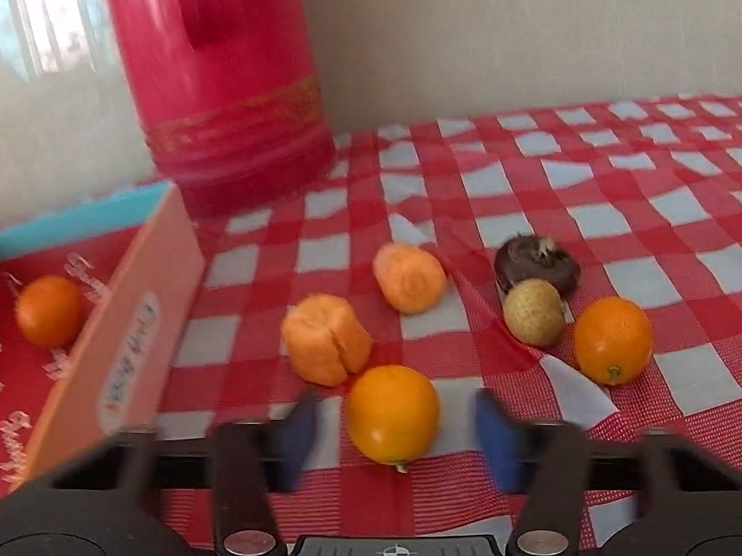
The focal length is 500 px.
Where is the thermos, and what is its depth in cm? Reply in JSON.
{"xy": [210, 19], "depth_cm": 26.1}
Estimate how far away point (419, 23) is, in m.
0.417
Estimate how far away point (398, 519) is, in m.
0.145
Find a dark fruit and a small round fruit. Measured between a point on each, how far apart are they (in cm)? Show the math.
Dark fruit: pixel (537, 264), depth ≈ 21.3 cm
Small round fruit: pixel (534, 313), depth ≈ 18.8 cm
Offset in the image plane ≈ 2.1 cm
Depth offset = 21.3 − 18.8 = 2.5 cm
Distance = √(offset in the image plane² + depth offset²) = √(2.1² + 2.5²) = 3.3 cm
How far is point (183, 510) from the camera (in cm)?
15.3
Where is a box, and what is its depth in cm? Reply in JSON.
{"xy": [130, 353], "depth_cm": 18.1}
